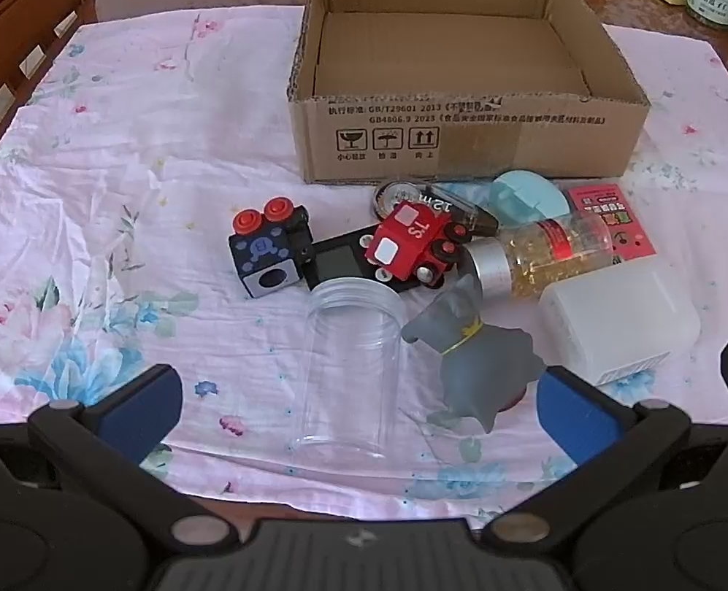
The camera sees the spot at (24, 459) at a depth of 8.4 centimeters.
The camera sees the spot at (593, 214) at a depth of 31.6 centimeters.
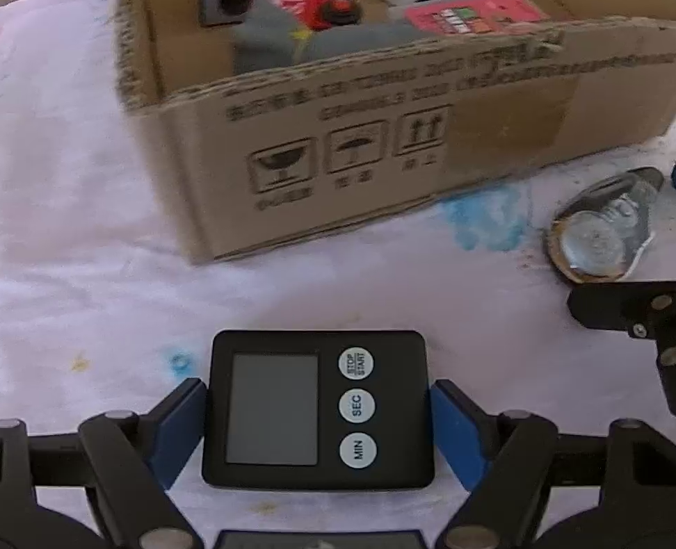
The camera sees the spot at (553, 501) at a depth of 14.1 centimeters.
The camera sees the spot at (346, 148) at a depth of 15.8 centimeters.
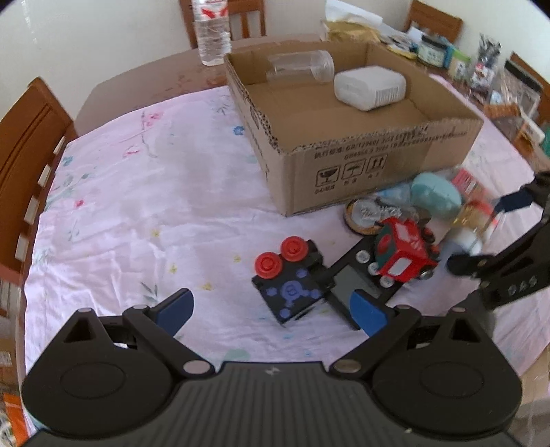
The camera sees the spot at (297, 238) at a depth of 18.0 centimeters.
The camera sees the spot at (374, 128) at a depth of 26.6 centimeters.
